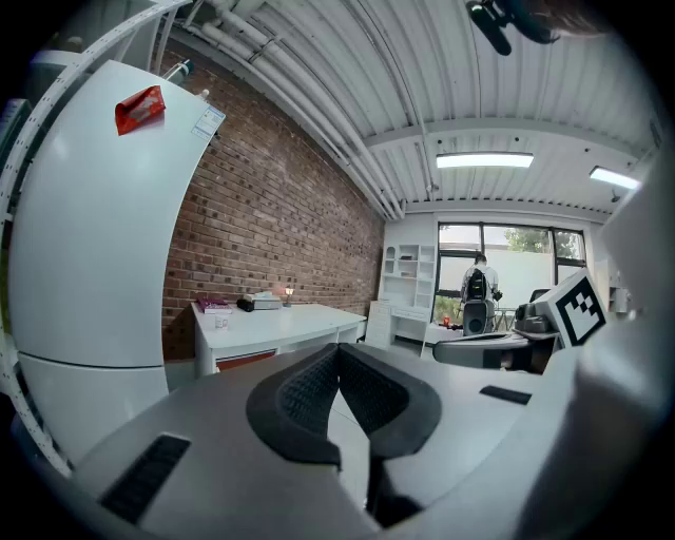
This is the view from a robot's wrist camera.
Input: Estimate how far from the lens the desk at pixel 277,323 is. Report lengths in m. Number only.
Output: 0.832
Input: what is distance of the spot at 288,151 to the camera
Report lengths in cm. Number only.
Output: 127.0
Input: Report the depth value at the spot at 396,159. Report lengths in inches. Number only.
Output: 80.8
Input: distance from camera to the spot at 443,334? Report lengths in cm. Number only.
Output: 251.3
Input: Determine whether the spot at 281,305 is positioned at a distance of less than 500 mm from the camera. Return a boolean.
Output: False
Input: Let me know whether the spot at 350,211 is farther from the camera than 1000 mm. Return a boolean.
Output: True
